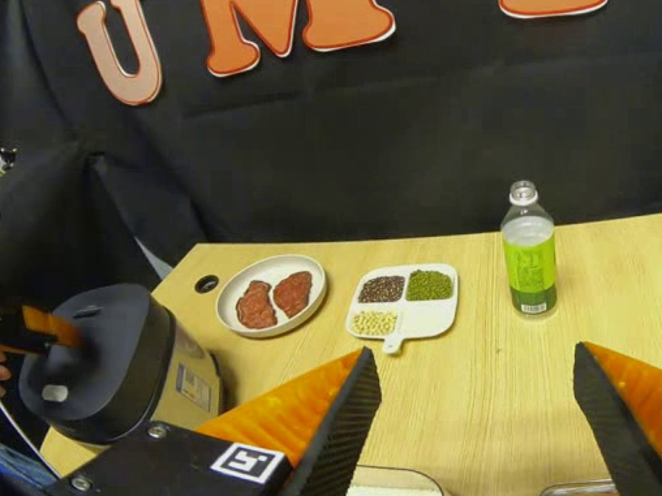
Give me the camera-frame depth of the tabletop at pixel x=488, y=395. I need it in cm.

43.4 cm

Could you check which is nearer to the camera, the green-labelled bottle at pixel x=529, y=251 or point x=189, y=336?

the green-labelled bottle at pixel x=529, y=251

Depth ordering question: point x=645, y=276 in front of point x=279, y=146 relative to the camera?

yes

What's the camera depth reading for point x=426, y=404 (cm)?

45.8 cm

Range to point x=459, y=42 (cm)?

51.9 cm

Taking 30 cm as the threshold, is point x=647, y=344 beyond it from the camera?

yes

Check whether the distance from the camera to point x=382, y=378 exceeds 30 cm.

yes

